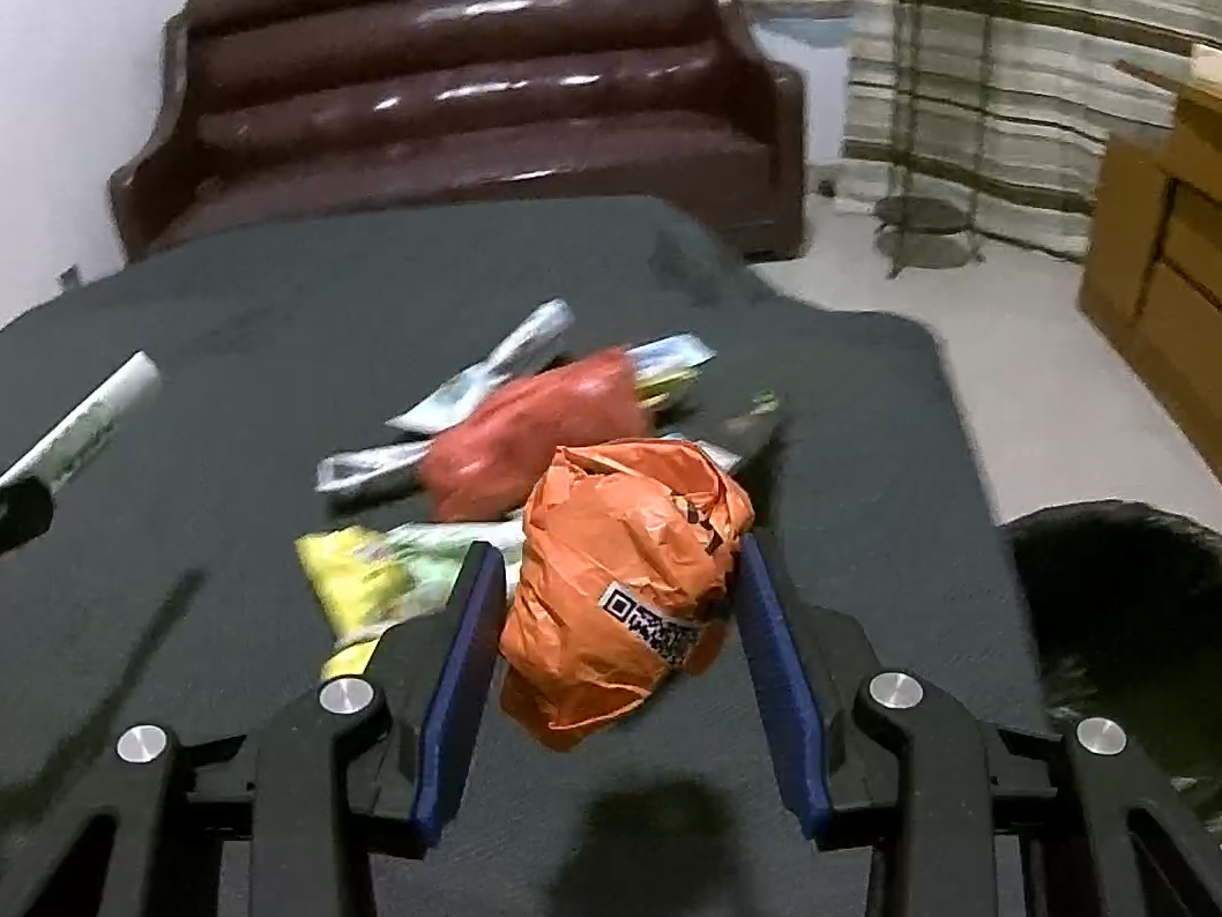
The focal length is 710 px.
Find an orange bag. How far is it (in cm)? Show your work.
Location: (630, 527)
Opposite edges: (521, 576), (714, 613)
Span in the image = √((714 - 521)² + (613 - 576)²) = 197 px
Actual span ≈ 3.1 cm
Depth = focal length × actual span / span in the image = 710 × 3.1 / 197 = 11.2 cm
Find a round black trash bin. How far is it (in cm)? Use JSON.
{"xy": [1162, 631], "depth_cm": 33.0}
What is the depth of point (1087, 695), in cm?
36.9
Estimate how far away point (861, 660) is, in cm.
8.3
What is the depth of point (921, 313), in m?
1.60
